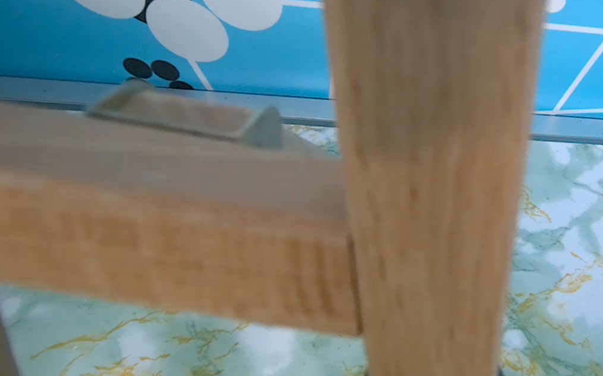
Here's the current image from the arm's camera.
- How far is pixel (x=44, y=17) from me, looking through this camera?
A: 23 centimetres
B: 34 centimetres
C: 15 centimetres
D: 10 centimetres
- B
- At what distance from the camera does pixel (x=584, y=162) appear?
A: 27 centimetres
B: 12 centimetres
C: 6 centimetres
- A
- Are the camera and pixel (x=223, y=73) separated by more than 21 centimetres?
A: No
B: Yes
- B
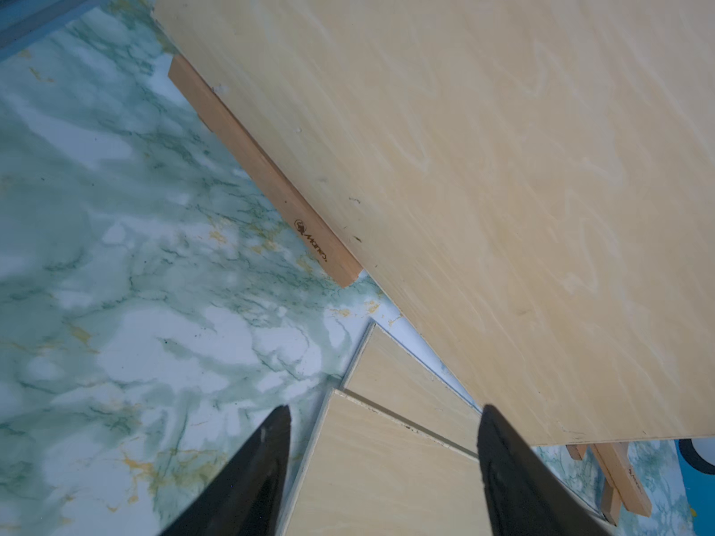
- How far is the flat boards at (x=391, y=473) from me, looking through this camera?
A: 12 centimetres
B: 26 centimetres
- B
- At what distance from the camera does pixel (x=356, y=190) appear?
A: 23 centimetres
B: 11 centimetres
- A
- Are the camera and pixel (x=275, y=44) separated by more than 40 centimetres?
A: Yes
B: No
- B
